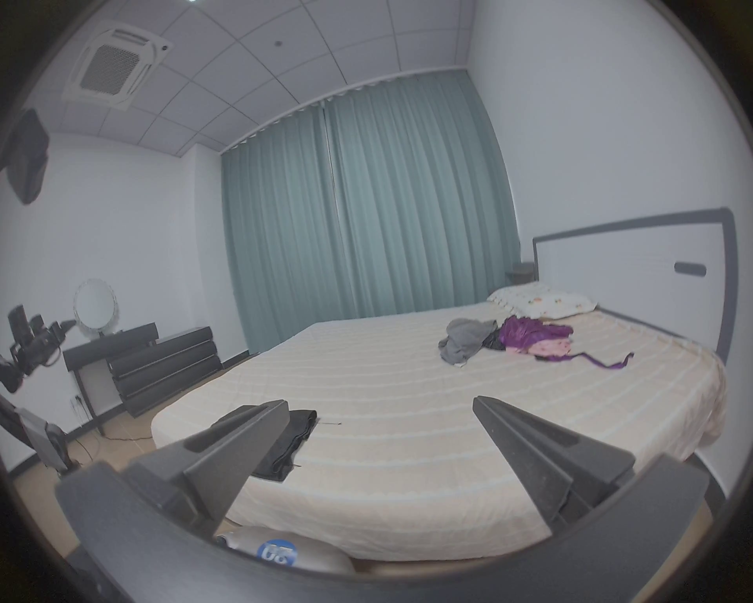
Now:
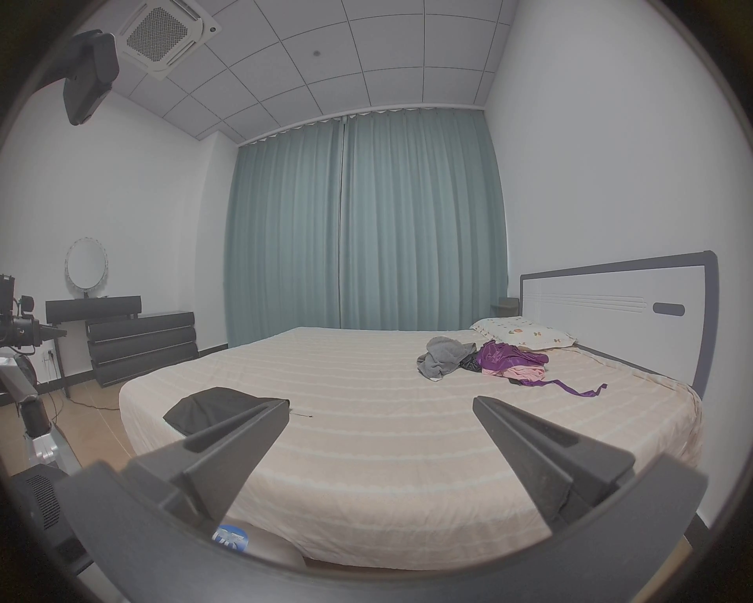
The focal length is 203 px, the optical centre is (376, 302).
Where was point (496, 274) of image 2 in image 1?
[507, 240]
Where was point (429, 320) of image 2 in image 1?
[444, 296]
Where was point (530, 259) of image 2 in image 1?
[539, 219]
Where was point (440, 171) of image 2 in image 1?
[432, 140]
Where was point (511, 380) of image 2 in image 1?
[537, 358]
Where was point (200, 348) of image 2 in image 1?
[223, 359]
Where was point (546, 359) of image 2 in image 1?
[570, 330]
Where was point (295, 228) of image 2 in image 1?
[294, 224]
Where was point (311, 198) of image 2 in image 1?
[304, 191]
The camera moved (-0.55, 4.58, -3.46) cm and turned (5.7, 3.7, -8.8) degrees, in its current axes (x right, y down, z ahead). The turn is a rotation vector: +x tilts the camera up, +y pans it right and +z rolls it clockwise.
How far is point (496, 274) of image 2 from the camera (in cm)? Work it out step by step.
Match in image 1: (507, 240)
Lens distortion: too large to triangulate
Estimated depth ≈ 180.8 cm
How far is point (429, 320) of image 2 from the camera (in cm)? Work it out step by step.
Match in image 1: (444, 296)
Lens distortion: small
Without the rotation = (444, 296) rotated by (-5.7, -3.7, 8.8) degrees = (429, 325)
Shift in y = 325 − 320 = 5 px, too small to triangulate
Estimated depth ≈ 190.7 cm
